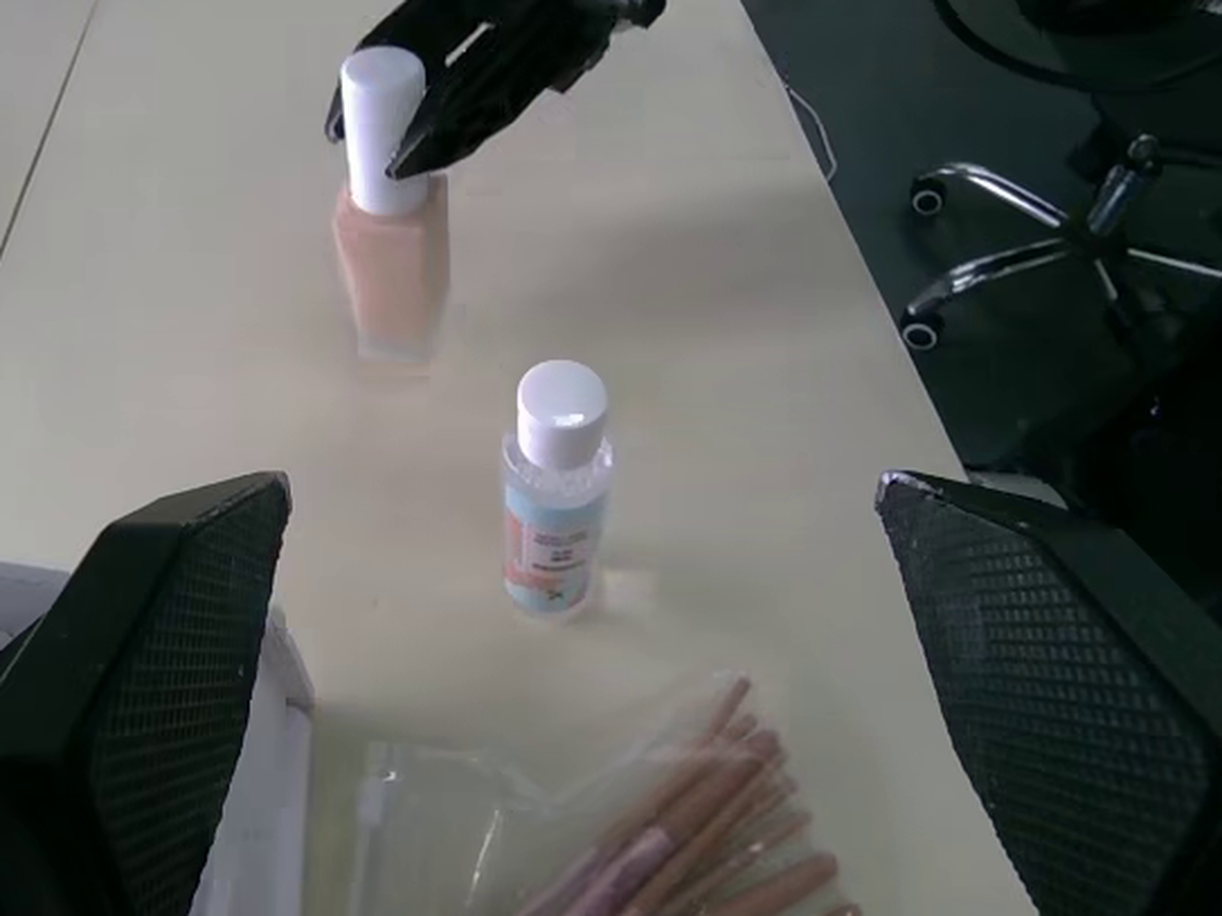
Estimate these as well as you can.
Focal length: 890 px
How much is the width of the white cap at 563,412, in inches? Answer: 0.9 in
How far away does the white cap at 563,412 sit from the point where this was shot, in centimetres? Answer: 22.0 cm
